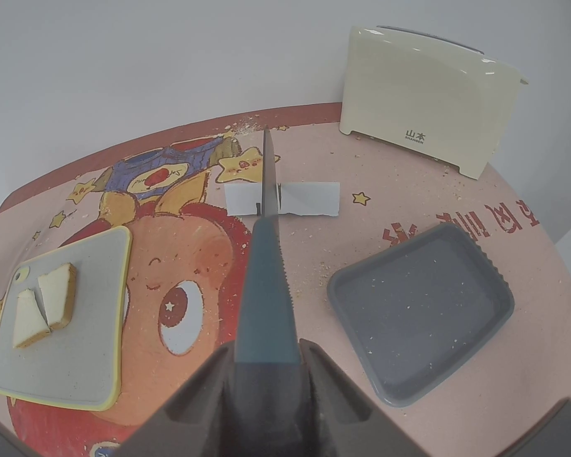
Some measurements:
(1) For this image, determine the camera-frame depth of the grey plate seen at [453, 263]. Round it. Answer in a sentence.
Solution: The camera is separated from the grey plate seen at [453, 263] by 17 cm.
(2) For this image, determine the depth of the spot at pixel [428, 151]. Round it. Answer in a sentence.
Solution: The camera is separated from the spot at pixel [428, 151] by 26 cm.
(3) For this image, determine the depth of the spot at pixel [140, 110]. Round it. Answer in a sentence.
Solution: The camera is separated from the spot at pixel [140, 110] by 34 cm.
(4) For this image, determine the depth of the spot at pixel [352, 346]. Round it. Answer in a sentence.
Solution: The camera is separated from the spot at pixel [352, 346] by 14 cm.
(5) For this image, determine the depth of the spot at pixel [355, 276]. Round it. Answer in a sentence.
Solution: The camera is separated from the spot at pixel [355, 276] by 17 cm.
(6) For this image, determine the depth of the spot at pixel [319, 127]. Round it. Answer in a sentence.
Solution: The camera is separated from the spot at pixel [319, 127] by 34 cm.
